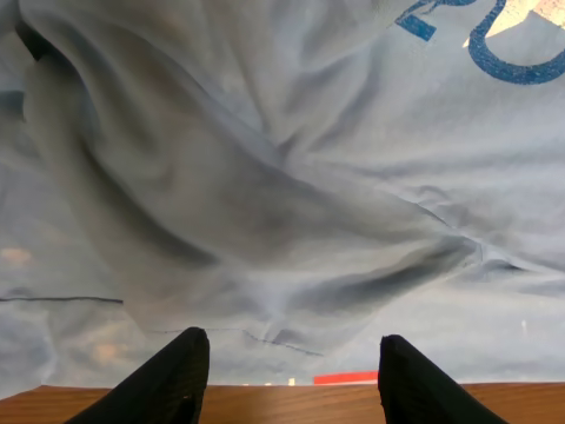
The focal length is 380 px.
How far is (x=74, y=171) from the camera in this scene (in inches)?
6.58

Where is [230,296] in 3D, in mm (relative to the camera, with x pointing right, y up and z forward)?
(-28, -46, 208)

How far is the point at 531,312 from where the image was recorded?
231 millimetres

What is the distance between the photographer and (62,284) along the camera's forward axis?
7.80 inches

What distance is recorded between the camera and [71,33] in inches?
5.63

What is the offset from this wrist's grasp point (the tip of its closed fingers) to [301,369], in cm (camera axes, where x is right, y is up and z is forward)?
(1.0, -6.6, 14.6)

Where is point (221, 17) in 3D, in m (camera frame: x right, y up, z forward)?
(-0.022, 0.072, 0.143)

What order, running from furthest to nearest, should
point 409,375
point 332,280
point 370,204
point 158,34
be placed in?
1. point 332,280
2. point 370,204
3. point 158,34
4. point 409,375

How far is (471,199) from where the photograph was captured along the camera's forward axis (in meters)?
0.189

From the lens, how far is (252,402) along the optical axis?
257 mm

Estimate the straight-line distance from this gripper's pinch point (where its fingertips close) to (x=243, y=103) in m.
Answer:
0.103

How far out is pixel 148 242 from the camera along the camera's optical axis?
0.619 ft

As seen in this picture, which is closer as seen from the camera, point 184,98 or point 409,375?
point 409,375

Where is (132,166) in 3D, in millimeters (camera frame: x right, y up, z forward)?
(-65, 20, 169)

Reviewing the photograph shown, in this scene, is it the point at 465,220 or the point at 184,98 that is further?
the point at 465,220

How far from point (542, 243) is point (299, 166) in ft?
0.474

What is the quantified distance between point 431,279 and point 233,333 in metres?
0.117

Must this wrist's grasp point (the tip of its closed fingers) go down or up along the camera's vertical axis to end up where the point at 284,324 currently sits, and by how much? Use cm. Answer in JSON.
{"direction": "down", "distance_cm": 3.1}

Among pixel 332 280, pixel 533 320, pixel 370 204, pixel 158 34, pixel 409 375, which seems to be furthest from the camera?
pixel 533 320

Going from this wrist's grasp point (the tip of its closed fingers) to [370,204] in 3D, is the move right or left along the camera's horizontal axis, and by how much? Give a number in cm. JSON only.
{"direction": "right", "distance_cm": 4.0}

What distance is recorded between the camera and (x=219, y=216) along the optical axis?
185 millimetres

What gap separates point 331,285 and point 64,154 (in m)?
0.142

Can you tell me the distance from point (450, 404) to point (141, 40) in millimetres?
150

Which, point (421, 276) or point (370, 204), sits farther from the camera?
point (421, 276)

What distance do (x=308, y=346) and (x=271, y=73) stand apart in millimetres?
159

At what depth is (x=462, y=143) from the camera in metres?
0.173

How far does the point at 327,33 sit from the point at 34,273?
0.179 metres
